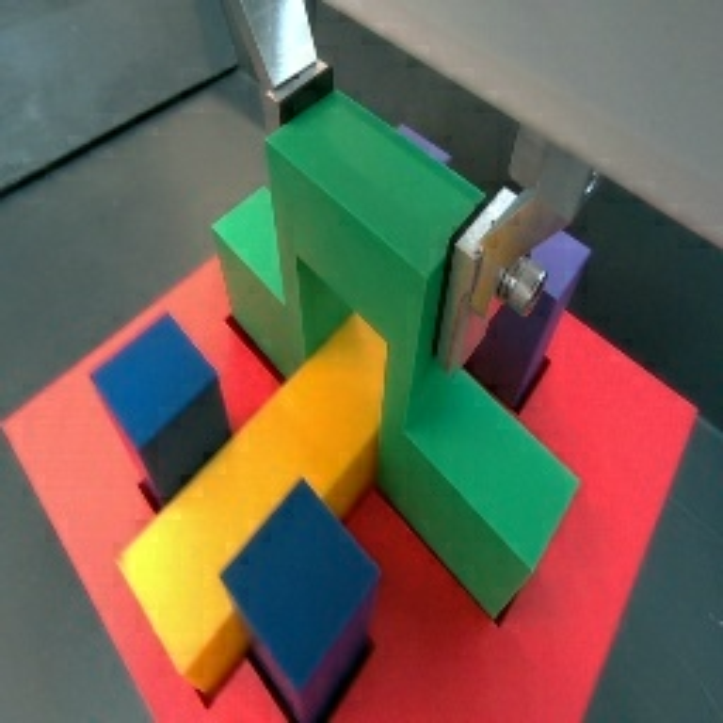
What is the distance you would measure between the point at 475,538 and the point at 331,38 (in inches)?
13.43

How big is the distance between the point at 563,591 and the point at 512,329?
80mm

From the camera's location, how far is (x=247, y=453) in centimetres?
15.9

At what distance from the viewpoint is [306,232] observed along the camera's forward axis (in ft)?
0.43

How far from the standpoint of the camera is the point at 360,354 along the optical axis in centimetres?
18.2

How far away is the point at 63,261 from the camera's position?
0.32 metres

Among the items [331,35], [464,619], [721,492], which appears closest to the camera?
[464,619]

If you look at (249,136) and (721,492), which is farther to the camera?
(249,136)

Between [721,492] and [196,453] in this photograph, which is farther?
[721,492]

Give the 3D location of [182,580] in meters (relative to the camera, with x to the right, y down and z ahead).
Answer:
(-0.054, 0.052, 0.137)

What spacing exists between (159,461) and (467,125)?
27.2cm

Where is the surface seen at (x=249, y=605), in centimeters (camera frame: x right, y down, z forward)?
(-2.5, 4.5, 10.7)

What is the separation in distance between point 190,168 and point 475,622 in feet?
1.12

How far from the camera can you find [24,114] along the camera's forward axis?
13.93 inches

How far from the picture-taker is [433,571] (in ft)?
0.56

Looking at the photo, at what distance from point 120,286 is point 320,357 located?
20.1 centimetres

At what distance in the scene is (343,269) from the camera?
12.4 centimetres

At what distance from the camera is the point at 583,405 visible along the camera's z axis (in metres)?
0.21

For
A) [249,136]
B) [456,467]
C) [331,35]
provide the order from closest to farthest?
1. [456,467]
2. [331,35]
3. [249,136]

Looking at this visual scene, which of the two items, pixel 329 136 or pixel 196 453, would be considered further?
pixel 196 453

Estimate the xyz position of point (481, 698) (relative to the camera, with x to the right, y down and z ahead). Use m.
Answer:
(0.044, 0.087, 0.150)

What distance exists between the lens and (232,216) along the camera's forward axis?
188mm

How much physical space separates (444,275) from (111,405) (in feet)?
0.34
